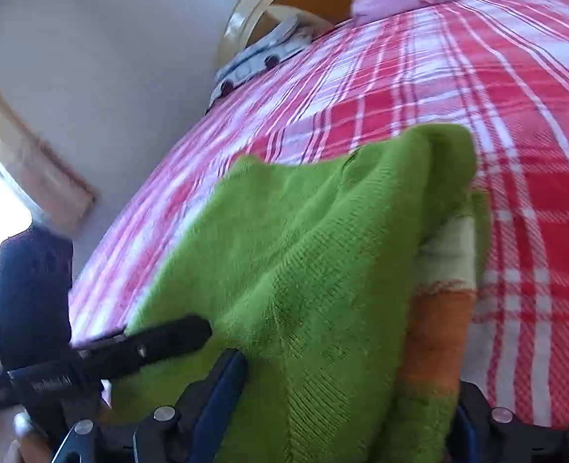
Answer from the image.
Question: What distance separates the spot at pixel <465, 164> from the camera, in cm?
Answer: 12.9 cm

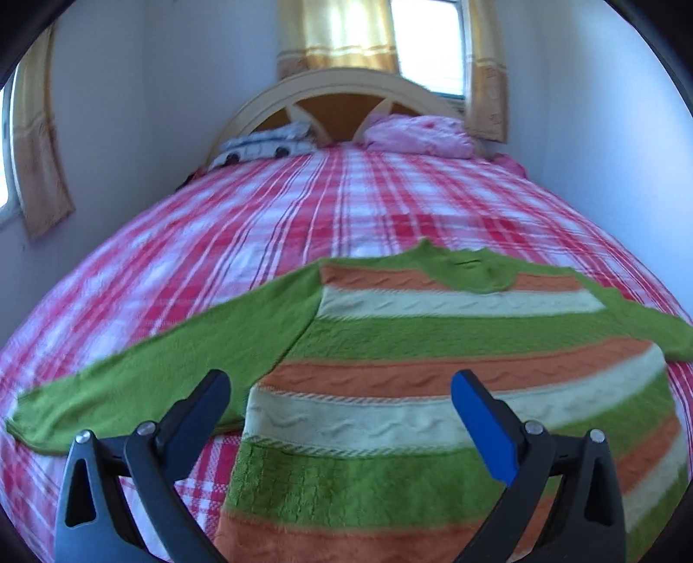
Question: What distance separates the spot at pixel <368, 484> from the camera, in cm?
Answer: 12.2 cm

